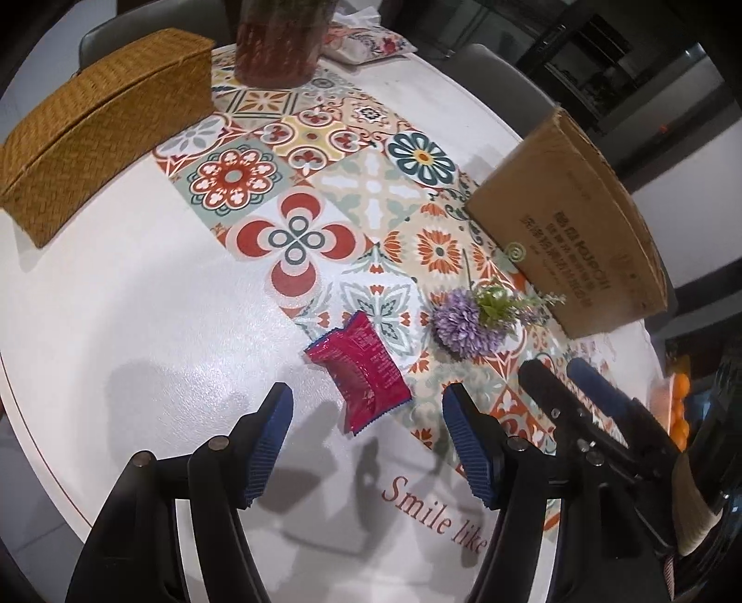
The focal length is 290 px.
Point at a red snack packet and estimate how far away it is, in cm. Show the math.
Location: (360, 369)
Endpoints: (331, 330), (381, 415)
Size in pixels = sqrt((381 - 331)^2 + (415 - 330)^2) = 99 px
Physical size: about 6.9 cm
Depth = focal length * physical size / size in pixels = 290 * 6.9 / 99 = 20.2 cm
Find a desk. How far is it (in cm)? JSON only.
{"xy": [139, 302], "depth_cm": 16.6}
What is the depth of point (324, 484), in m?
0.18
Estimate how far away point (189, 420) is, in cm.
16.0
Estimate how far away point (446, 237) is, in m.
0.28
